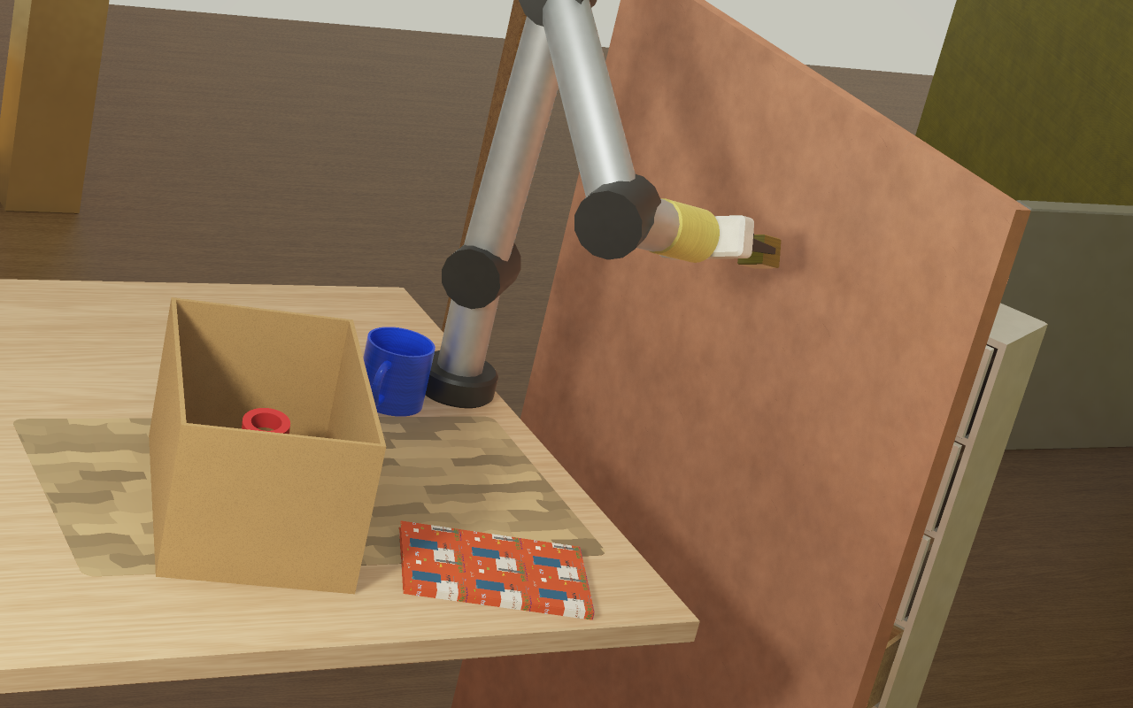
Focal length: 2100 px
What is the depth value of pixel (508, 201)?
Judging by eye, pixel (508, 201) is 2.49 m from the camera.
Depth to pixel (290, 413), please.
From the lens, pixel (290, 413) is about 2.35 m away.
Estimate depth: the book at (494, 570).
The depth of the book at (494, 570) is 2.21 m.
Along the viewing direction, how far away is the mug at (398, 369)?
Looking through the camera, the mug at (398, 369) is about 2.49 m away.
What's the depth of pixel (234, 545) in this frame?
In this image, the depth of pixel (234, 545) is roughly 2.07 m.
